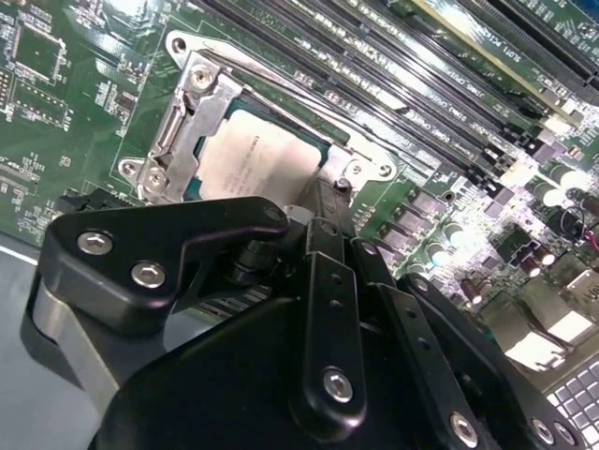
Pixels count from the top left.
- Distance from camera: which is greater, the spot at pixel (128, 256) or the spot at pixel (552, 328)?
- the spot at pixel (552, 328)
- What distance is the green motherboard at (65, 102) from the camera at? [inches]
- 5.8 inches
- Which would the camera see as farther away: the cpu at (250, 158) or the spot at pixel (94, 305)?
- the cpu at (250, 158)
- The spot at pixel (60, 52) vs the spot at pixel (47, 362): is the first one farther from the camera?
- yep
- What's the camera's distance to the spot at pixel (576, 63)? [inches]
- 5.1 inches
